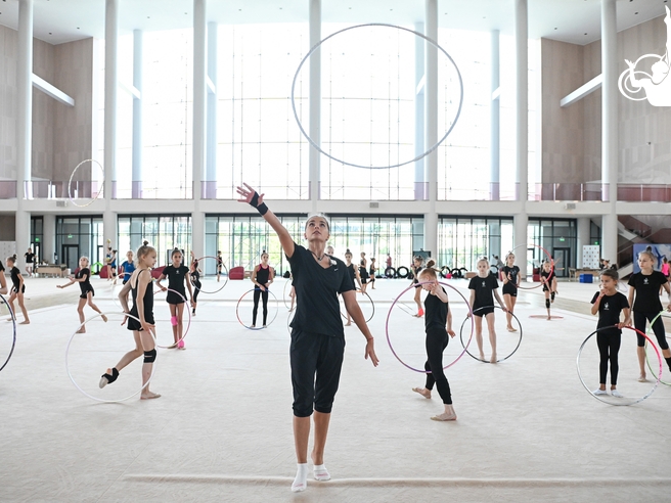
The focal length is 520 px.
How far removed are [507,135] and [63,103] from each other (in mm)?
39804

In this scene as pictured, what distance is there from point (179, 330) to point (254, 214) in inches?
1206

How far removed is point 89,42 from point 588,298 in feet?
147

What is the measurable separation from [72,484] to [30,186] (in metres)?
39.6

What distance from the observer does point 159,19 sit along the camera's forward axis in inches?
1617

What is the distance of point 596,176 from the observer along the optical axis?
46.9 meters

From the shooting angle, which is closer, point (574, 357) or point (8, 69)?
point (574, 357)

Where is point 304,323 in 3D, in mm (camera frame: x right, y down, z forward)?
(-256, 588, 4208)

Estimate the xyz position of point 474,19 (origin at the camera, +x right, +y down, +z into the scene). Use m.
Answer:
(10.89, -18.26, 41.23)

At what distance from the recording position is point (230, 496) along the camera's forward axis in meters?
3.98

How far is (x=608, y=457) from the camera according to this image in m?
5.03

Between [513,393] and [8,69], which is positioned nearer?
[513,393]

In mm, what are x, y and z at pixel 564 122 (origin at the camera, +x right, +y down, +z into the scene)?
(20176, -11438, 46553)

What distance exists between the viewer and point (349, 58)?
44.2 meters

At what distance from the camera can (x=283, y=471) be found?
4.50 meters

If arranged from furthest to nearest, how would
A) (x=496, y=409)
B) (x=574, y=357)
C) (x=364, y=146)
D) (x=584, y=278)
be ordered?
(x=364, y=146), (x=584, y=278), (x=574, y=357), (x=496, y=409)

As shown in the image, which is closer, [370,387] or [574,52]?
[370,387]

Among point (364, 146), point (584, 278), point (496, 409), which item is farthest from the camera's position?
point (364, 146)

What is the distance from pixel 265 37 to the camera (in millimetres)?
44615

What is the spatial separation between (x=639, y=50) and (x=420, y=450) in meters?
47.9

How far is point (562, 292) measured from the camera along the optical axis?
27.5 meters

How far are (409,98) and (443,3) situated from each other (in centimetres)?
817

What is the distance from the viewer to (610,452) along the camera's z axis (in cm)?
517
